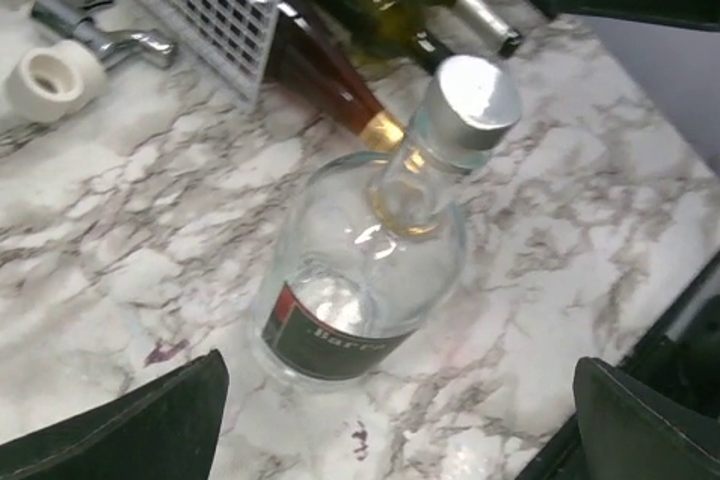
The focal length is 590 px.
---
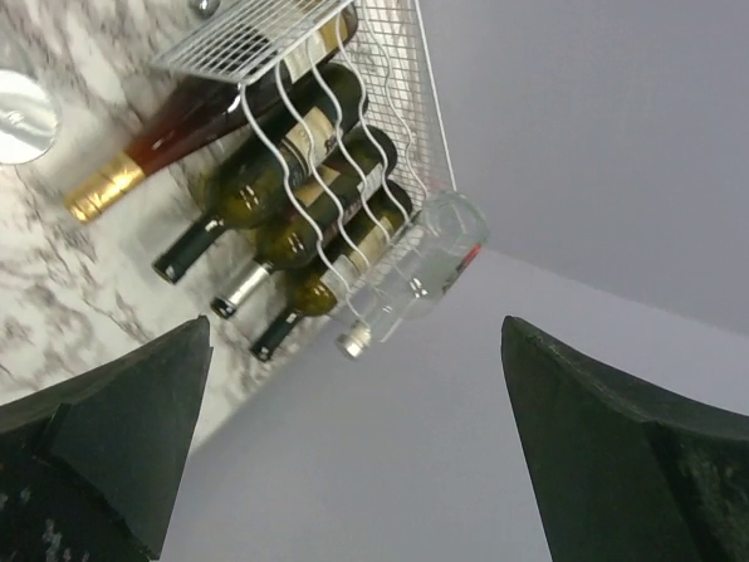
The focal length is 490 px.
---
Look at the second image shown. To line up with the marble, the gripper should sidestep left.
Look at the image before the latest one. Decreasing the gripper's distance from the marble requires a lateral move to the left.
